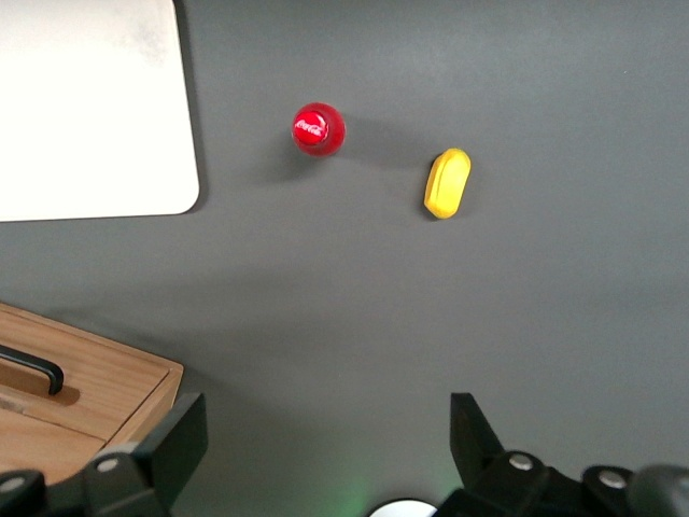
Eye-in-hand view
distance the point at (384,194) and the point at (248,483)
[inches] Answer: 19.3 in
Find the depth of the point at (248,483). [inches] Answer: 25.2 in
What's the range from the camera to the point at (192,126), in inches? Answer: 19.6 in
Compute the depth of the point at (366,422) in camera coordinates. [inches] Answer: 24.1 in
Note to self: check how much farther the point at (346,477) is from the camera than the point at (20,184). [inches] Answer: 4.8 in
What's the camera depth reading for the point at (535,375), in inches? Answer: 23.3 in
Please estimate how far the point at (535,375) lies from the point at (20,184). [inches] Answer: 28.8 in
How much distance separates the camera from the point at (384,194), in inches? Answer: 20.5 in
